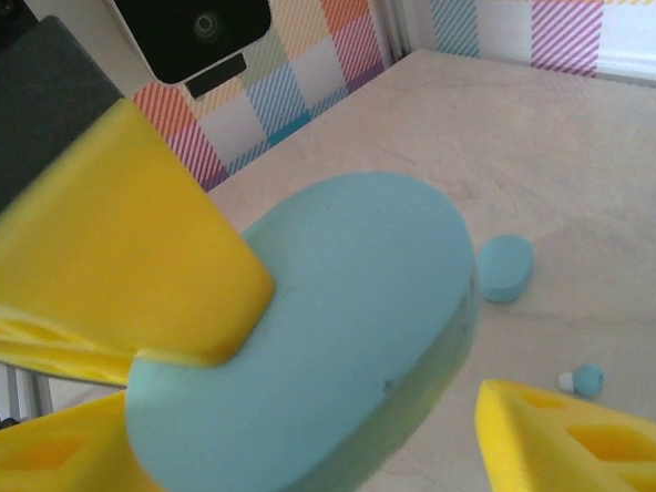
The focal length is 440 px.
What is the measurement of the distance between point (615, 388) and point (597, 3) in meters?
0.431

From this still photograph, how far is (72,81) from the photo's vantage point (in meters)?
0.068

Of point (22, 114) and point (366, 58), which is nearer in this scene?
point (22, 114)

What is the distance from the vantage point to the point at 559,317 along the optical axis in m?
0.336

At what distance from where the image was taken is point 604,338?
0.315 metres

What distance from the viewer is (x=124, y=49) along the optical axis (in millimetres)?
121

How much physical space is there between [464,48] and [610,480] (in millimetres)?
724

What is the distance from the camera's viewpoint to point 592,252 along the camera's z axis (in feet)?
1.200

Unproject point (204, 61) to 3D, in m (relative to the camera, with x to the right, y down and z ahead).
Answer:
(-0.037, -0.055, 0.128)

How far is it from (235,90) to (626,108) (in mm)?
503

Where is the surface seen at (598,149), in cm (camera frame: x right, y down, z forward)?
(27.5, -9.9, 44.3)

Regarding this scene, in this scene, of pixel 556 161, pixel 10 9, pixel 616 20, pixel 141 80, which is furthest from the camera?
pixel 616 20

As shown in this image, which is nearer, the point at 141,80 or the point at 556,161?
the point at 141,80

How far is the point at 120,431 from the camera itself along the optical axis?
0.226 feet

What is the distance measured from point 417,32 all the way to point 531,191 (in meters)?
0.433

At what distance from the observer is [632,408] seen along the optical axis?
11.03 inches

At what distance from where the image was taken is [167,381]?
6.4cm

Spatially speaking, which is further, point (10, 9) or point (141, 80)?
point (141, 80)

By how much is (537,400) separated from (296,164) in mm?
549

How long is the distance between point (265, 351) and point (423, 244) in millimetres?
28

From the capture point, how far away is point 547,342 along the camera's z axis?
0.325 meters

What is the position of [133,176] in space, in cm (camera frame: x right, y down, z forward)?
(-2.7, -1.0, 6.0)

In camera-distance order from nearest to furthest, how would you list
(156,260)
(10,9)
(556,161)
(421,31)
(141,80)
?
(156,260) < (10,9) < (141,80) < (556,161) < (421,31)
